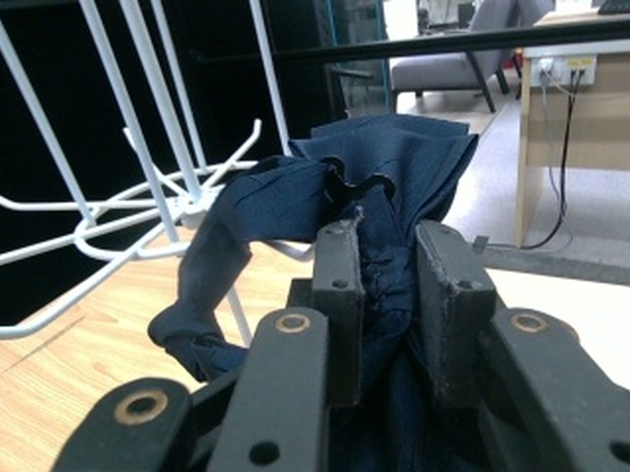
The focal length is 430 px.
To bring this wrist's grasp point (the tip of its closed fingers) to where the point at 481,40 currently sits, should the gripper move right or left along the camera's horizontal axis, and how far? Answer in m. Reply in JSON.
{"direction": "right", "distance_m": 0.348}

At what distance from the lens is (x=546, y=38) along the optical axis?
0.857 m

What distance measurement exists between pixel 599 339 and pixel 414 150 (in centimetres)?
32.1

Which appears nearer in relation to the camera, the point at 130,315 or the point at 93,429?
the point at 93,429

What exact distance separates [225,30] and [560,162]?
110.7 cm

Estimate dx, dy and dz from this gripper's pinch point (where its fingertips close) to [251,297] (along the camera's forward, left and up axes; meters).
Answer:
(0.367, 0.088, -0.062)

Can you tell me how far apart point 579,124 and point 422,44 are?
0.595 m

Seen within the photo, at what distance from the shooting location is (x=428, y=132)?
0.364ft

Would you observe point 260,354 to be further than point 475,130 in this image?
No

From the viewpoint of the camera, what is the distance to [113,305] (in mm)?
520

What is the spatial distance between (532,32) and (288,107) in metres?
0.730

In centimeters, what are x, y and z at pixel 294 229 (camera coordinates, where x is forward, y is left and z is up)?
(10.5, 0.5, 0.2)

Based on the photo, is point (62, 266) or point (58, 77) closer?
point (58, 77)

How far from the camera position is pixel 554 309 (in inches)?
14.43

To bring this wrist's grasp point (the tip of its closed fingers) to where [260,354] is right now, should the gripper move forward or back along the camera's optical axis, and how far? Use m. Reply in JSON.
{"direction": "back", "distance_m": 0.048}

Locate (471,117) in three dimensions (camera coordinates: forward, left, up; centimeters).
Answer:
(294.9, -111.2, 84.6)

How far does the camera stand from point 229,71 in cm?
134.3

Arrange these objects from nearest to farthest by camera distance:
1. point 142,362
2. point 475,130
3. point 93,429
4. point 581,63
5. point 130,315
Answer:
point 93,429
point 142,362
point 130,315
point 581,63
point 475,130

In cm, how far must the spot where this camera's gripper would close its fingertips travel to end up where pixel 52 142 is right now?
15.8

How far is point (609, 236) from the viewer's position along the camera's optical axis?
1.485 m

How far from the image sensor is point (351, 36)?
171.7 centimetres

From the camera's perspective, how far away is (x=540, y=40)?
864 millimetres

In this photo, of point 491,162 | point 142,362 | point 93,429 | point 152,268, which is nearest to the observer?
point 93,429

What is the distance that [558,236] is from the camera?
1551mm

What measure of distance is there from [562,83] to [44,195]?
1416 mm

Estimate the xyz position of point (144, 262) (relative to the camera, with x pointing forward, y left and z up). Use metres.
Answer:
(0.596, 0.227, -0.036)

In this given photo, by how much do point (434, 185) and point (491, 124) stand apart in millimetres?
2967
